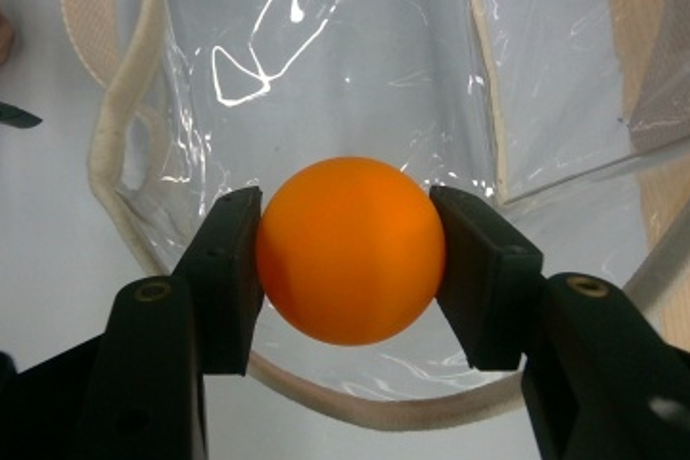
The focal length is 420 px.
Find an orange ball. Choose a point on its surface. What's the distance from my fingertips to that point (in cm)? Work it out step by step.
Where the fingertips would meet: at (348, 254), depth ≈ 11.2 cm
Orange ball: at (351, 246), depth ≈ 8.7 cm
Forward = object depth - fingertip depth = 8.7 - 11.2 = -2.5 cm
Right of the fingertips ≈ -0.1 cm
Down from the fingertips ≈ -0.3 cm
Total distance = √(forward² + right² + down²) = √((-2.5)² + (-0.1)² + (-0.3)²) = 2.5 cm
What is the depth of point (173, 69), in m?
0.306
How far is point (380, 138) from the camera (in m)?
0.308
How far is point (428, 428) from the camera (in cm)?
9.4
